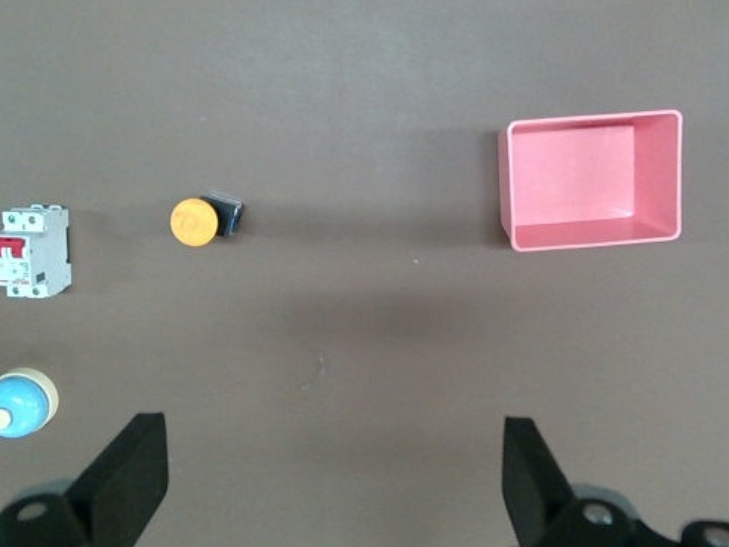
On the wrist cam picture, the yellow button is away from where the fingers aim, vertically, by 0.024 m up.
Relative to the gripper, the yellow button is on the left.
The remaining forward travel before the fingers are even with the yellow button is 0.301 m.
